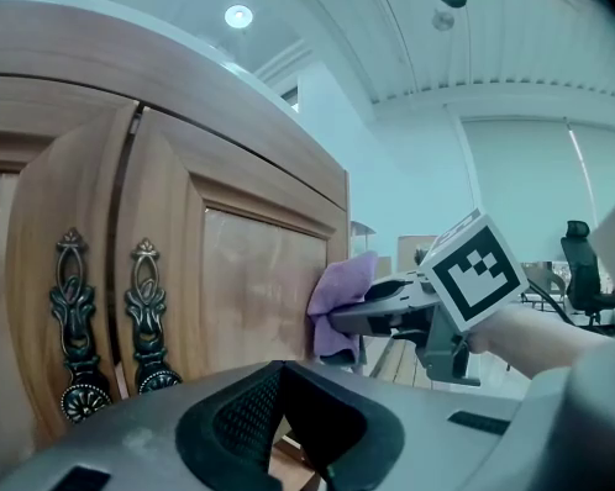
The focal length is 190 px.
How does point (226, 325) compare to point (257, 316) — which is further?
point (257, 316)

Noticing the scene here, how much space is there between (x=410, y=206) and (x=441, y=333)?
2.31 m

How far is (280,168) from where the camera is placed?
17.0cm

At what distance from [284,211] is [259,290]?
2.98 inches

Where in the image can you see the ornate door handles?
[74,326]

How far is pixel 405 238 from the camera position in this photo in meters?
2.07

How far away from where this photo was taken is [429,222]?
77.83 inches

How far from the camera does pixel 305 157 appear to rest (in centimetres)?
20.9

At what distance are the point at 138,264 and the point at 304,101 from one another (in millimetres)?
3959

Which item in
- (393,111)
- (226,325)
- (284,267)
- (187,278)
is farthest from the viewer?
(393,111)

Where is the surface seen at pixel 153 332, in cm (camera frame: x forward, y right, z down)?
(6.8, -7.7, 4.3)

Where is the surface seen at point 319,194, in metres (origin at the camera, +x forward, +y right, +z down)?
(0.227, 0.015, -0.062)

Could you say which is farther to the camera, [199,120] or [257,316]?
[257,316]

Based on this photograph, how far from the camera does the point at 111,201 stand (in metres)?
0.06

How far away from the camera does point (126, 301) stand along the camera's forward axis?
2.39 inches

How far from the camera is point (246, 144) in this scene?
136mm

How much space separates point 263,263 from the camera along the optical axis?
15.3cm

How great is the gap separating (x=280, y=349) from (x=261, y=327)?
0.129 ft
